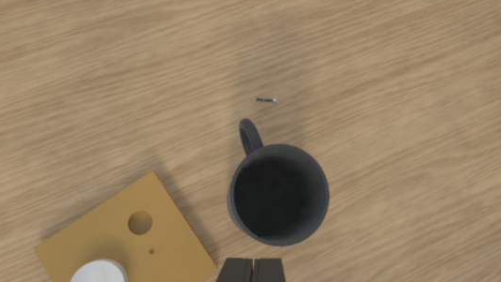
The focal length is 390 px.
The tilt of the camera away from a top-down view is 12 degrees.
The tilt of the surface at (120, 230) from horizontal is 0 degrees.
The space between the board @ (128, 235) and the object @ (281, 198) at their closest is 1.4 in.
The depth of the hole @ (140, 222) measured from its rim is 0.4 in.
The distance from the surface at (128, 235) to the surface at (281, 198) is 6.1 in.
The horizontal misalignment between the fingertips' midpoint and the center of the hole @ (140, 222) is 3.5 in.
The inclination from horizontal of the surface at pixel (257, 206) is 0 degrees.
